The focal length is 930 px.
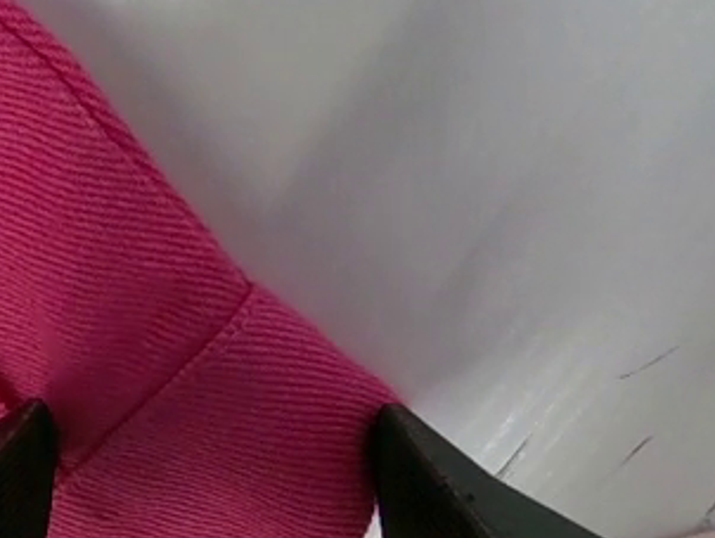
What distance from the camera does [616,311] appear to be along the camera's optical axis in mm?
156

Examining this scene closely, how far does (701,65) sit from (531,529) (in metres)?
0.080

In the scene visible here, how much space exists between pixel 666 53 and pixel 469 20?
2.9 centimetres

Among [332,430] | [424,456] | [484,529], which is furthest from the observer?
[332,430]

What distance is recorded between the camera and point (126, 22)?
0.421ft

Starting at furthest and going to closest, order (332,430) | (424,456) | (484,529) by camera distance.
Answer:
1. (332,430)
2. (424,456)
3. (484,529)

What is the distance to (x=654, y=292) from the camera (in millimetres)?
156

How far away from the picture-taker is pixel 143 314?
13.7cm

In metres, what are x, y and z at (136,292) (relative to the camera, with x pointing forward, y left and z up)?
(0.135, 0.033, -0.004)

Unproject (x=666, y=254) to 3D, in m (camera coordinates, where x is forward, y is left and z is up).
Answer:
(0.154, -0.048, 0.002)

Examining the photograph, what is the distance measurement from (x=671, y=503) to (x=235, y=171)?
3.88 inches

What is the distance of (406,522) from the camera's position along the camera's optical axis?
0.123m

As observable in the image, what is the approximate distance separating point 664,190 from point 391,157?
4.3cm

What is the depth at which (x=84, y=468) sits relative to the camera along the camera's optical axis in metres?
0.144

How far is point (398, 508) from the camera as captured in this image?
0.129 meters

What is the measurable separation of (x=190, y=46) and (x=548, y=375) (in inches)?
3.11

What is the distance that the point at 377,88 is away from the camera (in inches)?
5.42

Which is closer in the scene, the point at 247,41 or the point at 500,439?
the point at 247,41

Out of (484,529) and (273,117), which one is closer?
(484,529)

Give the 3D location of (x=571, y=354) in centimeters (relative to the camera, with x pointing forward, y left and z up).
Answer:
(15.8, -3.5, -1.4)

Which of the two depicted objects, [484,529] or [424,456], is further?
[424,456]

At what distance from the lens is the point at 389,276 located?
148mm
